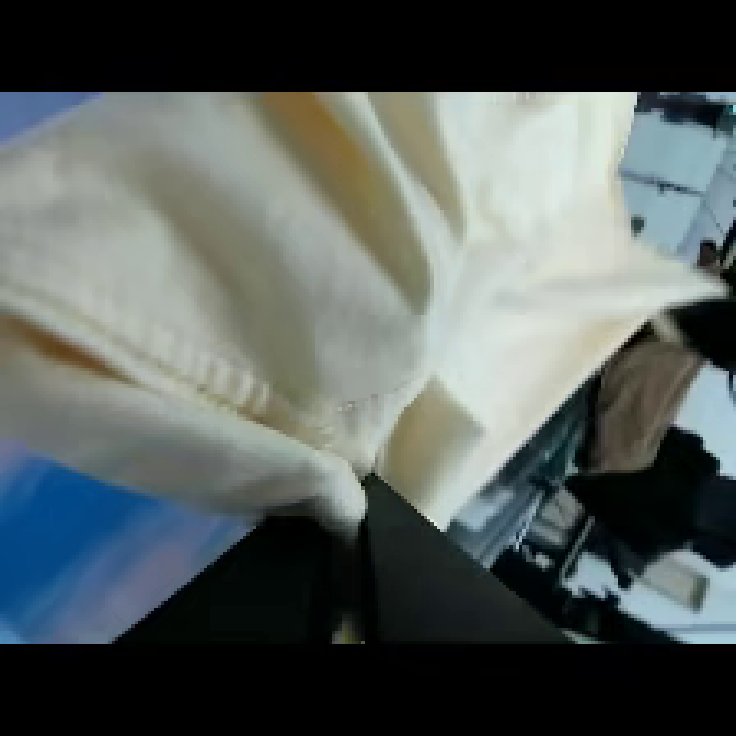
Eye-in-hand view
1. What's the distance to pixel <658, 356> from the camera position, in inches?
36.2 in
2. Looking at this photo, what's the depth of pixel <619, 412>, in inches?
38.9 in
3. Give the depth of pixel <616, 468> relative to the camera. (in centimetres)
108.1 cm
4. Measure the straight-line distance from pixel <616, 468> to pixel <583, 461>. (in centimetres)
4.4 cm
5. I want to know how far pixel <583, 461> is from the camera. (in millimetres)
1100 mm
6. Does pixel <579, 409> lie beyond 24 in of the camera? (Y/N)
Y
